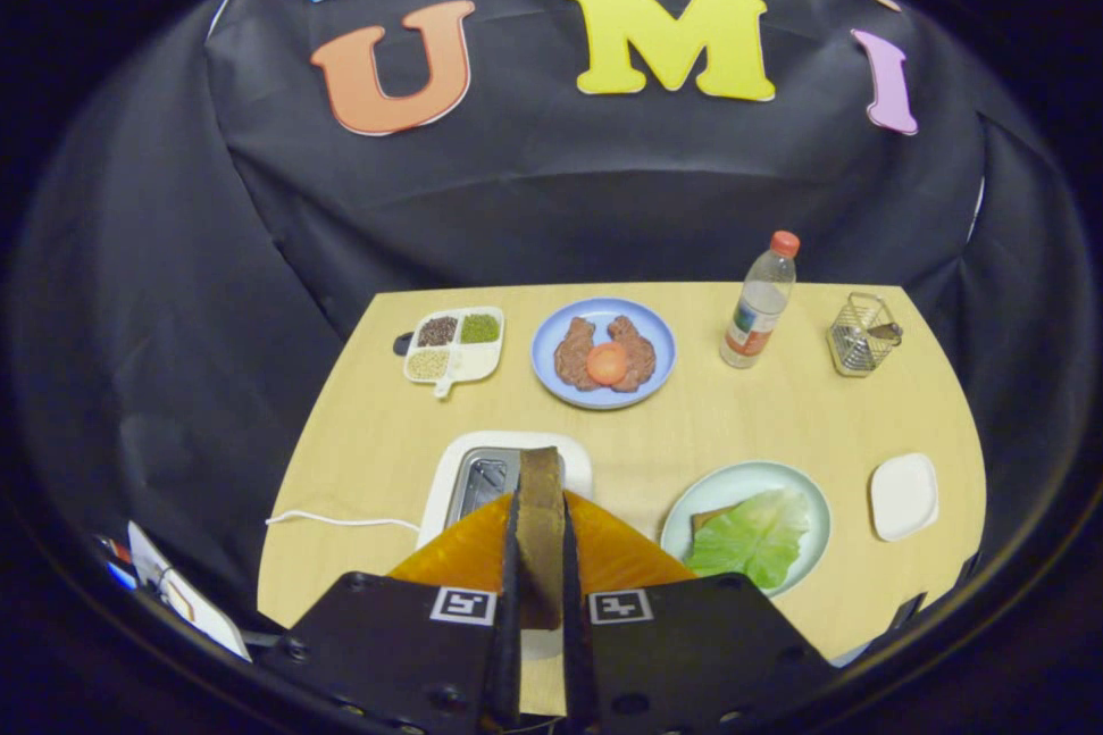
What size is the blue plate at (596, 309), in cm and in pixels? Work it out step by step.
Actual size ≈ 20.8 cm
Edges: (532, 353), (675, 353)
Size in the image = 675 - 532 = 143 px
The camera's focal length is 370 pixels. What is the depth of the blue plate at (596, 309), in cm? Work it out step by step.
Distance from the camera = focal length * actual size / size in the image = 370 * 20.8 / 143 = 53.8 cm
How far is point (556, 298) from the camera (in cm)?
63.9
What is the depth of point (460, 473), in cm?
26.0
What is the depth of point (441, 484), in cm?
25.5
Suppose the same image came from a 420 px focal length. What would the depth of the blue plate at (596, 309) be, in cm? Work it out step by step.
Distance from the camera = focal length * actual size / size in the image = 420 * 20.8 / 143 = 61.1 cm
